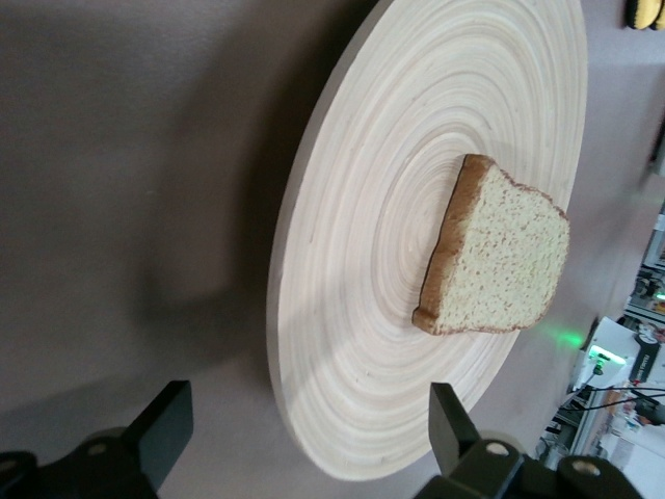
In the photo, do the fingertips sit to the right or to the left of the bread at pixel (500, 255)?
Left.
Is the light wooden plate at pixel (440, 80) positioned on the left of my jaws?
No.
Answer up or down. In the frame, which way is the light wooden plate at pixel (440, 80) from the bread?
Up.
